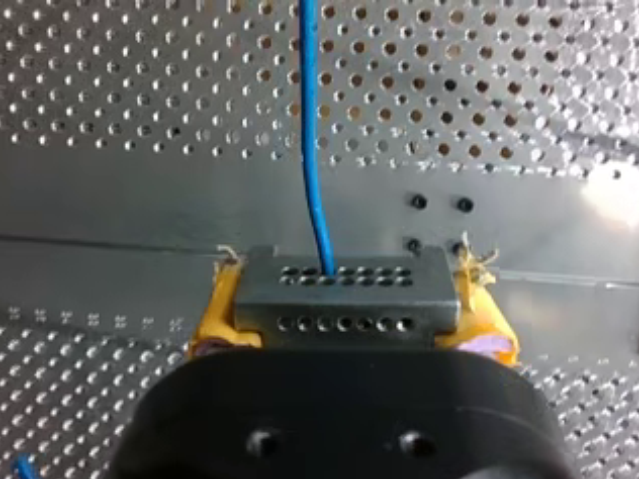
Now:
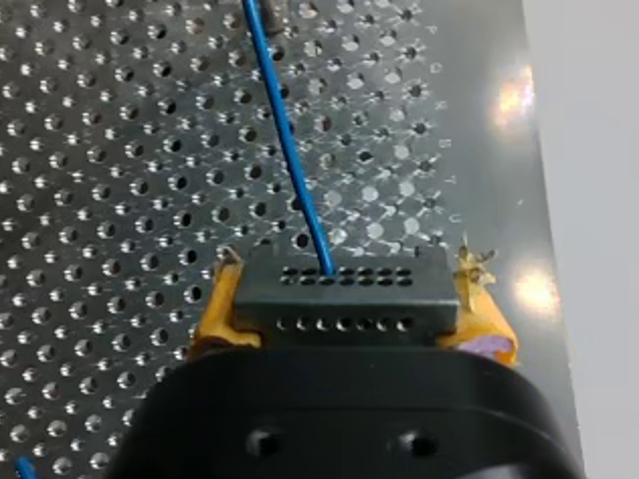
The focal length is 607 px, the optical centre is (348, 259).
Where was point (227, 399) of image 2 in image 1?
on the gripper
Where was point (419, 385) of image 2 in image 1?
on the gripper
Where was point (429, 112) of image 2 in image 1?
out of view
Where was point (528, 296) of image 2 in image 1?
out of view
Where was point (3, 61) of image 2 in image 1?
out of view
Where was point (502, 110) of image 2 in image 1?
out of view
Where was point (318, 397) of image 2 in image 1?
on the gripper
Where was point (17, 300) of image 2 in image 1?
out of view
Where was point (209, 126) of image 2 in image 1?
out of view
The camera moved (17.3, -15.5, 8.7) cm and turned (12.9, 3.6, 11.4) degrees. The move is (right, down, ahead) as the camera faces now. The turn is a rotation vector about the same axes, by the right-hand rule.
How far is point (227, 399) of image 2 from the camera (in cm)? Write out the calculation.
In image 1: it moves with the camera, so can't triangulate
Depth ~ 8.1 cm
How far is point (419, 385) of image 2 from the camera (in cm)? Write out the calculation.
In image 1: it moves with the camera, so can't triangulate
Depth ~ 8.3 cm
